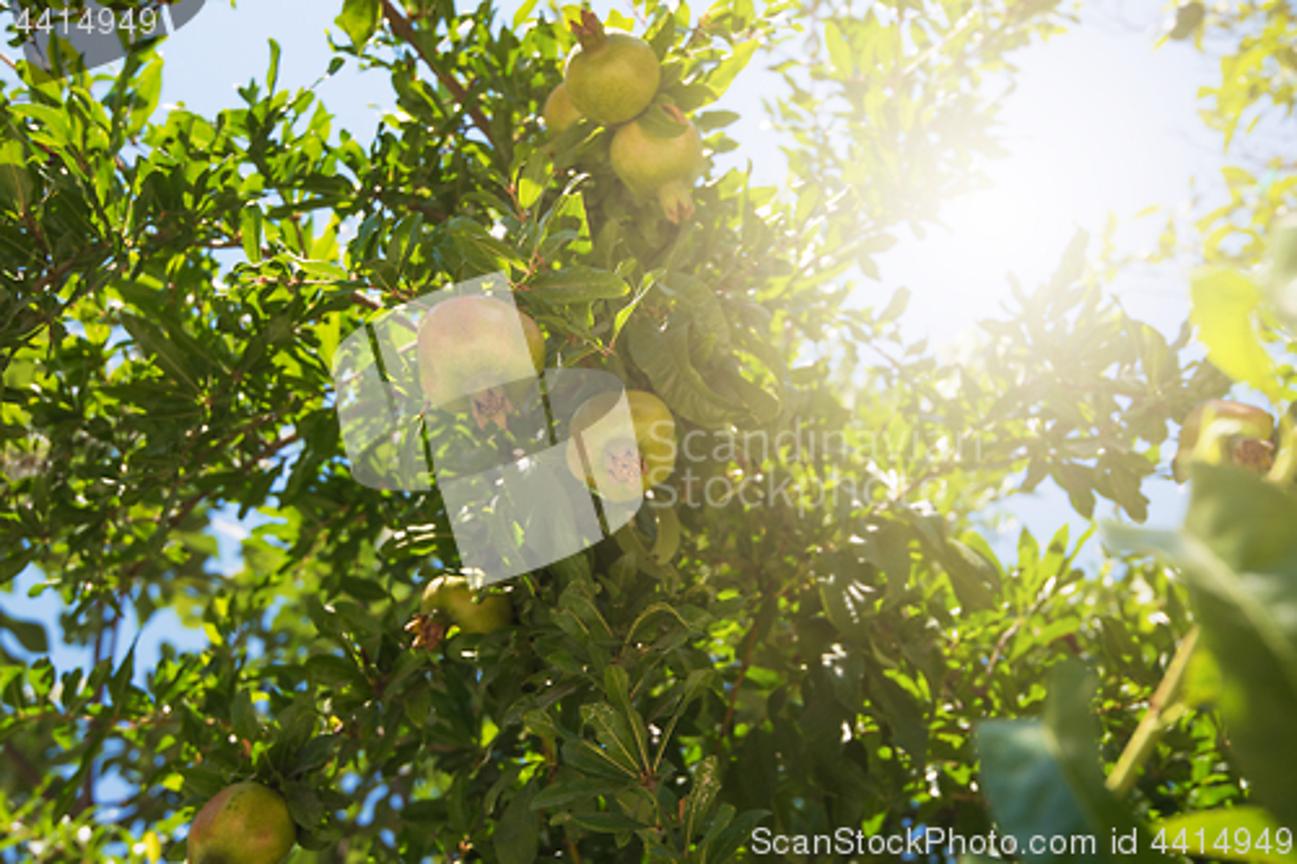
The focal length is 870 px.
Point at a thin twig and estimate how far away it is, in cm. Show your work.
Location: (1153, 720)
Edge pixels: (1116, 792), (1197, 629)
Apparent size = sqrt((1197 - 1116)^2 + (792 - 629)^2) = 182 px
Real size: about 5.3 cm
Depth = focal length * real size / apparent size = 870 * 5.3 / 182 = 25.3 cm
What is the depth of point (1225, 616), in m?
0.214
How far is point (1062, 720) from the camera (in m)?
0.227
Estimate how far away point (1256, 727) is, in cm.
21.6
